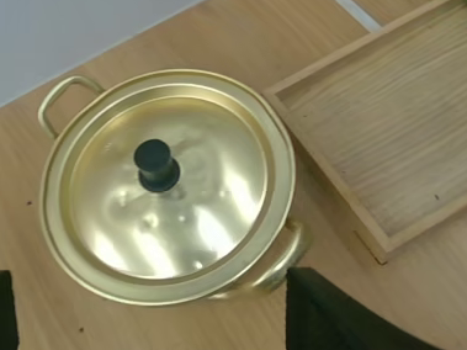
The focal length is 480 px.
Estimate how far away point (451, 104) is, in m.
0.375
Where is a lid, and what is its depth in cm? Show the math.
Position in the image: (198, 215)
Opposite edges: (41, 197), (295, 177)
Size in pixels = sqrt((295 - 41)^2 + (197 - 177)^2) = 255 px
Physical size: about 16.7 cm
Distance = focal length * physical size / size in pixels = 480 * 16.7 / 255 = 31.4 cm
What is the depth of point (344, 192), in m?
0.339
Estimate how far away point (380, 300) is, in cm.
32.5
